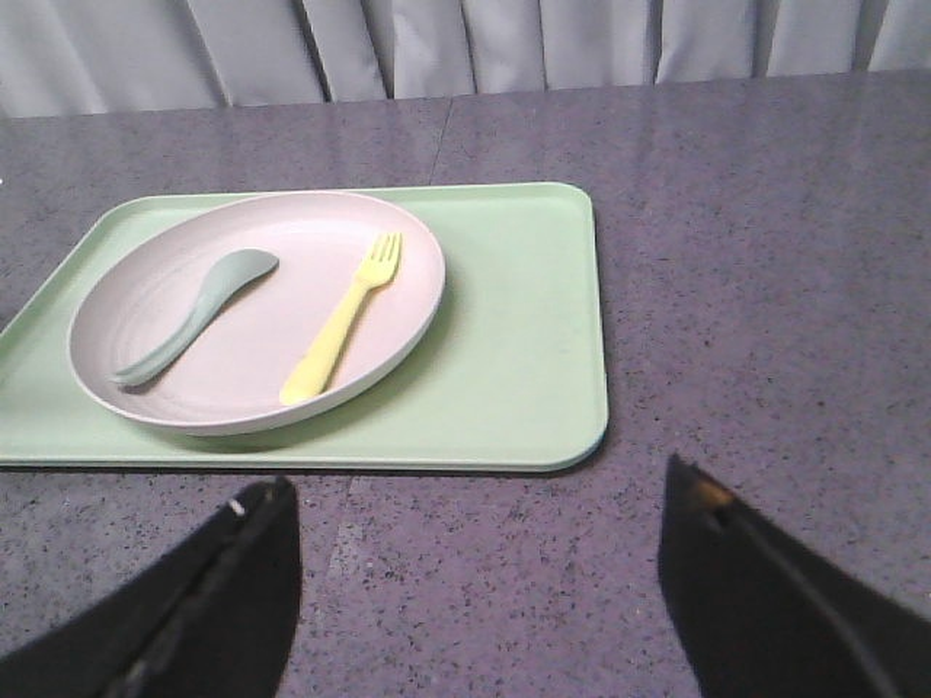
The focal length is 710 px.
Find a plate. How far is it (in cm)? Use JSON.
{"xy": [218, 391], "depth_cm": 41.2}
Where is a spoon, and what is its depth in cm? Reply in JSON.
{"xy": [240, 268], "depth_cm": 47.8}
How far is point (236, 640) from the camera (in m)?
0.091
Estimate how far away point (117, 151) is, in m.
0.684
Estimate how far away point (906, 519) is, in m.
0.313
